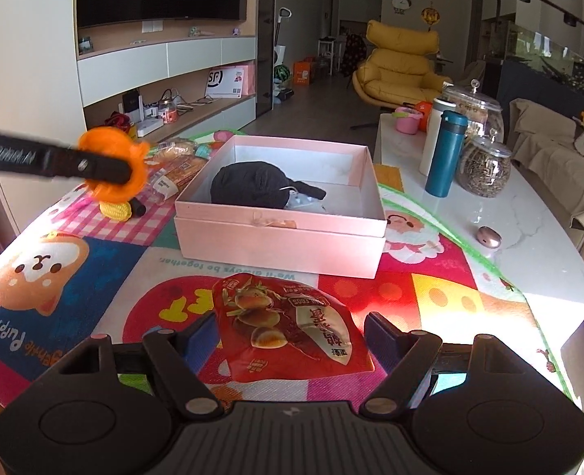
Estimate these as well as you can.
Query: Can you tell me whether the spot at pixel (437, 111) or the pink box at (283, 234) is closer to the camera?
Result: The pink box at (283, 234).
Query: Can you tell me whether the spot at pixel (381, 17) or the spot at pixel (194, 128) is closer to the camera?
Result: The spot at pixel (194, 128).
Query: Can you tell me whether the spot at pixel (240, 469) or the spot at pixel (472, 36) is closer to the camera?
Result: The spot at pixel (240, 469).
Query: Can you tell me whether the spot at pixel (321, 279) or the spot at pixel (180, 386) is closer to the camera?
Result: The spot at pixel (180, 386).
Query: In the actual world, the pink box at (283, 234) is how far from the spot at pixel (240, 469)?
Result: Around 239 millimetres.
